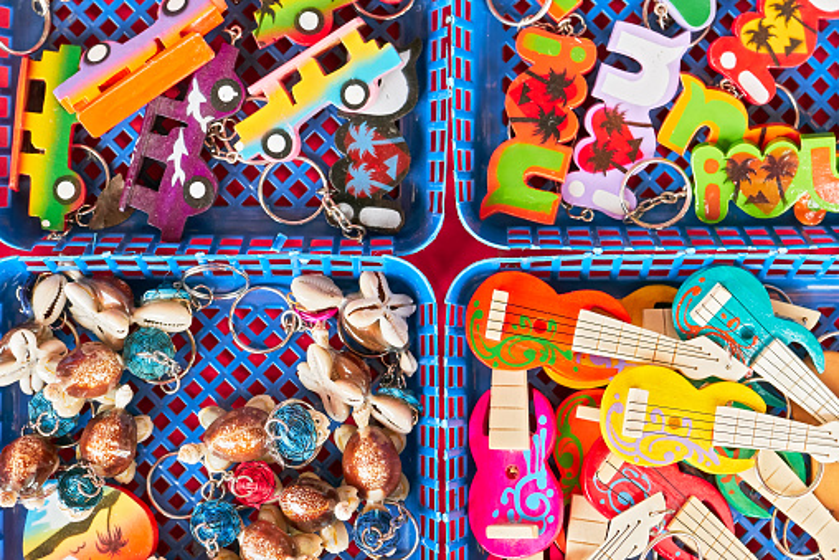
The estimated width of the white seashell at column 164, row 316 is one centimetre.
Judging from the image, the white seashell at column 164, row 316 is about two centimetres long.
